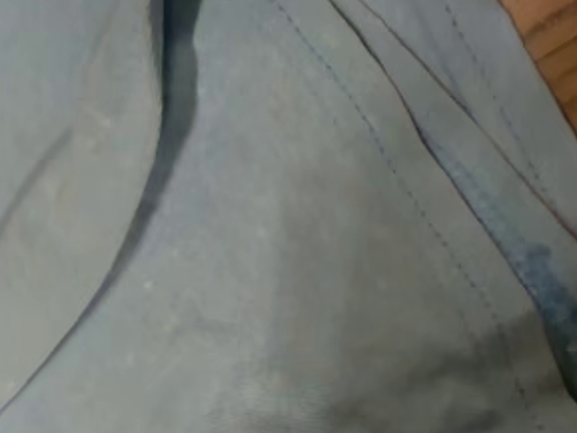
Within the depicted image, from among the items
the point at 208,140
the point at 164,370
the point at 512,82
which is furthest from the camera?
the point at 164,370

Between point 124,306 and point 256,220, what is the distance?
0.170 ft

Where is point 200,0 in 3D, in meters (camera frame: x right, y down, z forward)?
(-0.021, -0.051, 0.156)

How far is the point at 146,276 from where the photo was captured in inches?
7.16

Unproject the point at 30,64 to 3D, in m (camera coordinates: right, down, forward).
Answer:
(-0.072, -0.043, 0.177)

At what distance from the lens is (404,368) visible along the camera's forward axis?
164mm

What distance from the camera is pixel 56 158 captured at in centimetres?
17.9

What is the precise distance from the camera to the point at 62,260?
0.610 feet

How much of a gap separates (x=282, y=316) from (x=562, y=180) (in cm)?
7.2

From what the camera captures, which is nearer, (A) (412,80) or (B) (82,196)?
(A) (412,80)

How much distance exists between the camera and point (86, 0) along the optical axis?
0.166 m

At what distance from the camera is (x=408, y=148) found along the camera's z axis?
0.150 meters

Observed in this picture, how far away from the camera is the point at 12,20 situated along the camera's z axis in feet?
0.573

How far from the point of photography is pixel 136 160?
0.164m

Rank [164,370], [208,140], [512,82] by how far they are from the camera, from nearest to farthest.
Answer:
1. [512,82]
2. [208,140]
3. [164,370]

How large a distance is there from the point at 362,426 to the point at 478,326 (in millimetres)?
42

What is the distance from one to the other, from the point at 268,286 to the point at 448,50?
2.77 inches

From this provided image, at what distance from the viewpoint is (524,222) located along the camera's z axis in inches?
5.78

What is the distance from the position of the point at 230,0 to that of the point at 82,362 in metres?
0.119

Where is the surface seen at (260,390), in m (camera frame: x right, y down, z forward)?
(-0.008, 0.049, 0.180)

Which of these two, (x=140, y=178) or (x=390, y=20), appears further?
(x=140, y=178)

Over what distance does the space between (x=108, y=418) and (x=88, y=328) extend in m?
0.032
